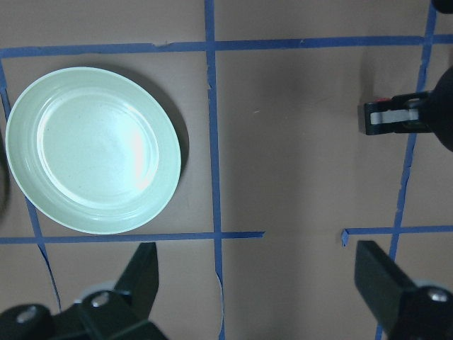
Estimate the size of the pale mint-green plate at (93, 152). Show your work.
Actual size ≈ 19.7 cm
Edge pixels: (29, 86), (156, 214)
Size in the image = √((156 - 29)² + (214 - 86)²) = 180 px
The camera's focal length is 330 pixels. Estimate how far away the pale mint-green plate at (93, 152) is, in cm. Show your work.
Depth = focal length · actual size / size in the image = 330 · 19.7 / 180 = 36.1 cm
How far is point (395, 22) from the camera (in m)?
0.35
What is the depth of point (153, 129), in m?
0.38
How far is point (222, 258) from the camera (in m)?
0.46
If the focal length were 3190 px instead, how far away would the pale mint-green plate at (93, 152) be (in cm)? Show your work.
Depth = focal length · actual size / size in the image = 3190 · 19.7 / 180 = 349.1 cm
